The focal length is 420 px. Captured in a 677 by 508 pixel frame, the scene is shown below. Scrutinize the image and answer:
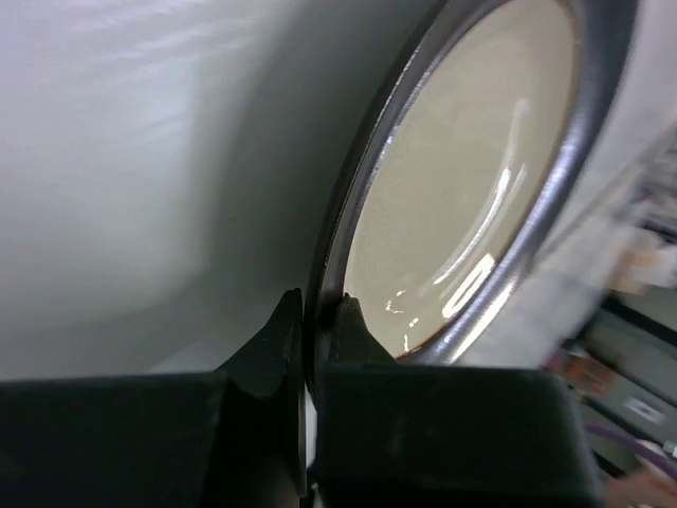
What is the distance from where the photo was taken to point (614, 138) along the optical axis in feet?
1.091

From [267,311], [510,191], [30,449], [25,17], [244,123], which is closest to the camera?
[30,449]

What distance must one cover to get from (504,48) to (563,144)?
8.6cm

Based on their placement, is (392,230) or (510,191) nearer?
(392,230)

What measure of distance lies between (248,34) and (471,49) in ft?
0.282

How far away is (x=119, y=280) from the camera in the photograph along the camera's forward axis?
10.0 centimetres

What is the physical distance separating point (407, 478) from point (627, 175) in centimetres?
51.8

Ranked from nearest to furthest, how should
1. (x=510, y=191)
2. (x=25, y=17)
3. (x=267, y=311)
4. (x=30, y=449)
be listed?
1. (x=30, y=449)
2. (x=25, y=17)
3. (x=267, y=311)
4. (x=510, y=191)

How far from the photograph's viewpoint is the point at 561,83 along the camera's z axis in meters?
0.184

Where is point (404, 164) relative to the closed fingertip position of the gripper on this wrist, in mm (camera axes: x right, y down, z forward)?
(29, -51, 2)

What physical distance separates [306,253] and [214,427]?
0.107 metres

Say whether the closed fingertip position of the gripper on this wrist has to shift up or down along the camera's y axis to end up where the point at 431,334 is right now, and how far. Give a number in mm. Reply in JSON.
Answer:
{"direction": "down", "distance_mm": 25}

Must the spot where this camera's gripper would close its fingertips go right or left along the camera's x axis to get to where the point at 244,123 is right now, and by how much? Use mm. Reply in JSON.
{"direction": "left", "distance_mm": 17}

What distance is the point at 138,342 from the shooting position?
112mm

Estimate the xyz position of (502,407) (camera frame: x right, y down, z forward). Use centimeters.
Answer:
(1.2, 1.2, 3.2)

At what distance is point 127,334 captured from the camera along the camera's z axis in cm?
10.9

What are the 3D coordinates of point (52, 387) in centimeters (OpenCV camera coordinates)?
(-2.3, 1.1, 3.3)

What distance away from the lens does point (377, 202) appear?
151 mm

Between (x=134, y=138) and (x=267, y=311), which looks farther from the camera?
(x=267, y=311)

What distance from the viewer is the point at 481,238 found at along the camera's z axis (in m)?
0.220

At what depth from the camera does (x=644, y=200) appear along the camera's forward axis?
1.959ft

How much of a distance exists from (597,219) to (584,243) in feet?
0.107

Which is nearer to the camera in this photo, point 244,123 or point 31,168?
point 31,168

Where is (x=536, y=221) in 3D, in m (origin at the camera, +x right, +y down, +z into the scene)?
(0.110, -0.019, 0.234)

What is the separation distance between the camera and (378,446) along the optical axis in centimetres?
3.0

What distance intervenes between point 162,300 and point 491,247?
176 millimetres

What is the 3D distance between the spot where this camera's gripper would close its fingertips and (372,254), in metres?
0.031
